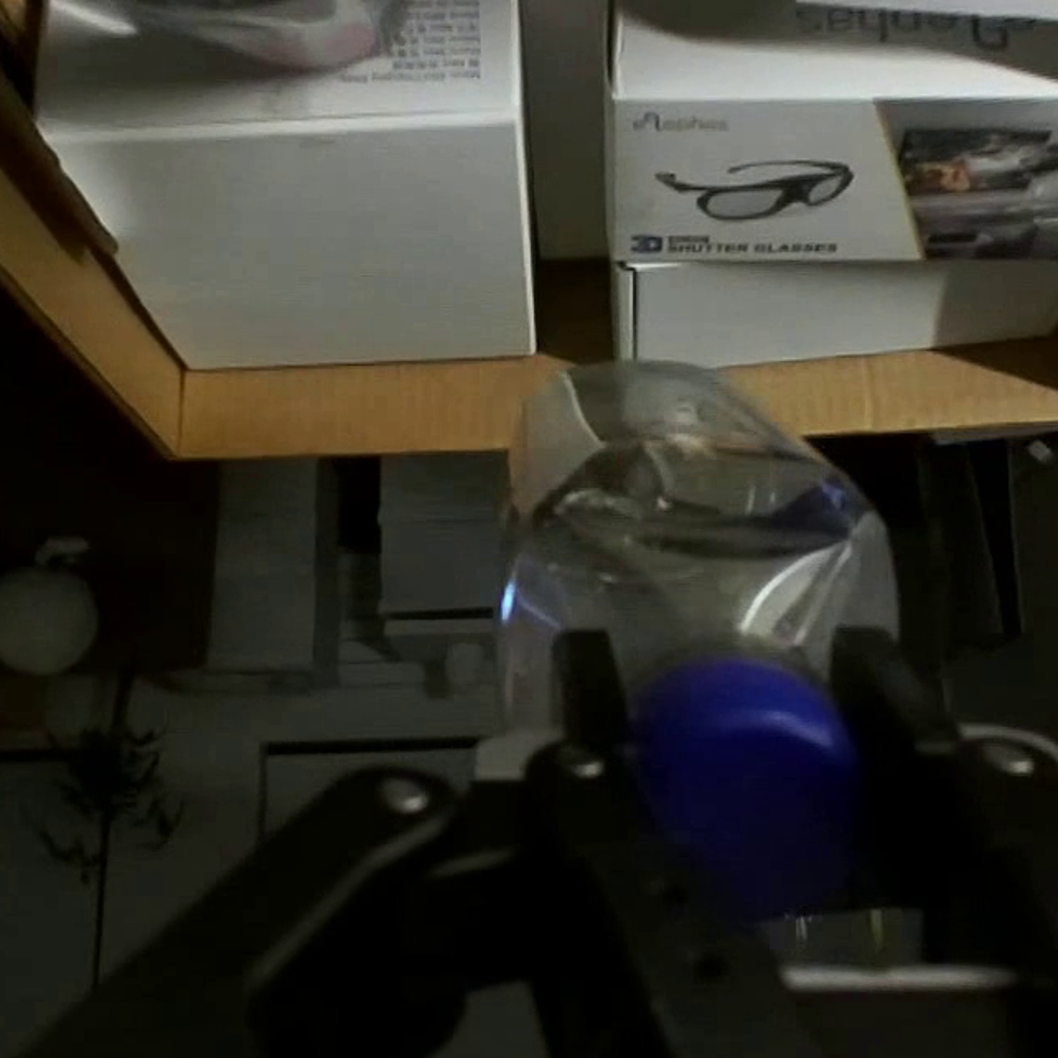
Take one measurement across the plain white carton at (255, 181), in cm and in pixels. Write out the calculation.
Real span: about 13.7 cm
Opposite edges: (81, 189), (522, 171)
Span in the image = sqrt((522 - 81)^2 + (189 - 171)^2) = 441 px
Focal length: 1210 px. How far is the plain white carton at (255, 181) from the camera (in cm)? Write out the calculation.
Distance from the camera = focal length * real span / span in the image = 1210 * 13.7 / 441 = 37.6 cm
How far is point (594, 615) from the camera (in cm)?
16.6
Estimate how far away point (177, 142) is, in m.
0.356
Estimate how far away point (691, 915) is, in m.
0.095
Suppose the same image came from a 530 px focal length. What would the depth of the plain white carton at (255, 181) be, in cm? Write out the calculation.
Distance from the camera = focal length * real span / span in the image = 530 * 13.7 / 441 = 16.5 cm
